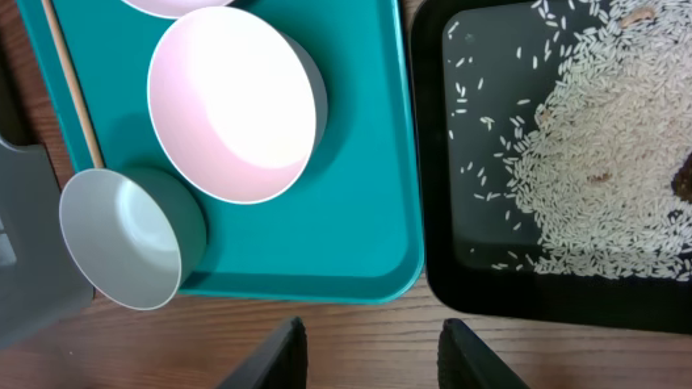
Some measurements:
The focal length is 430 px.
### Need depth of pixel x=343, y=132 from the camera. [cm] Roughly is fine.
That's 29 cm.

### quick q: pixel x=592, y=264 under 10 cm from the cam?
No

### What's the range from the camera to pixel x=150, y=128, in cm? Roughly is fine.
Roughly 35 cm from the viewpoint.

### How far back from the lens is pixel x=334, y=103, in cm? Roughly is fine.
Its depth is about 29 cm.

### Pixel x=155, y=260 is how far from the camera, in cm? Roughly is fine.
Depth: 39 cm.

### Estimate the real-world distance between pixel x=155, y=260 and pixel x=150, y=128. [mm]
118 mm or so.

